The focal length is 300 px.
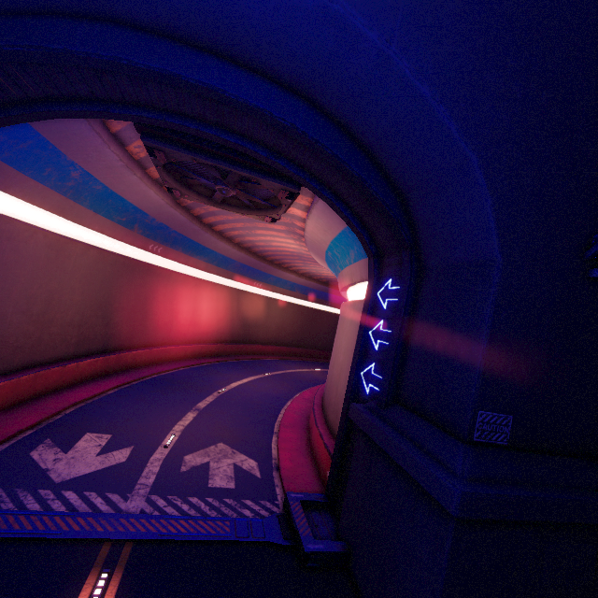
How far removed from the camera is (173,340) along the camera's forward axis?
26.6 meters

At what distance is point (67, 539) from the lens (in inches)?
284

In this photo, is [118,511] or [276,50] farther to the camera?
[118,511]

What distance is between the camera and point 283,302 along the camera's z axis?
137ft

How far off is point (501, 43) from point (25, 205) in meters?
16.3

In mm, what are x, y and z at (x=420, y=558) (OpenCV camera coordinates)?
(2404, 5152, 5941)

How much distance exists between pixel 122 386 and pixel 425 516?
58.4ft

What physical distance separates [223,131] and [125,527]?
37.8 feet

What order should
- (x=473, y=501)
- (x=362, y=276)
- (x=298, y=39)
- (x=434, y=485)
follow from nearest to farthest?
(x=473, y=501)
(x=434, y=485)
(x=298, y=39)
(x=362, y=276)

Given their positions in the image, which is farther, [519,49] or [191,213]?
[191,213]

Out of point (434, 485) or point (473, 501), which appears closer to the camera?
point (473, 501)

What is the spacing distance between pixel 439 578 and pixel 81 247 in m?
18.7

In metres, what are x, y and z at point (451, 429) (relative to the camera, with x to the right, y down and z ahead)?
(3.28, 2.79, 6.41)

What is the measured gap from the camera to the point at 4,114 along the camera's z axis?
787 centimetres

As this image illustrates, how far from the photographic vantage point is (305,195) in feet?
43.7

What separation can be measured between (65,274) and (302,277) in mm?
27348

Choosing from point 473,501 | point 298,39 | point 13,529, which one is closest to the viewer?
point 473,501

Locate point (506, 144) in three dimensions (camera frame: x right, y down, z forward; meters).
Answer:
(4.30, -3.20, 6.18)

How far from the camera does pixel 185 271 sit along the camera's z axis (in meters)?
26.9

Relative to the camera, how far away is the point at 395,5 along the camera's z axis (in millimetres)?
5508

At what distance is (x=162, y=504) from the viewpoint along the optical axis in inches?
358

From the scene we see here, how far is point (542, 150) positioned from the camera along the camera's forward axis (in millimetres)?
6426

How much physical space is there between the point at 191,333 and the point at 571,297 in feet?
91.5
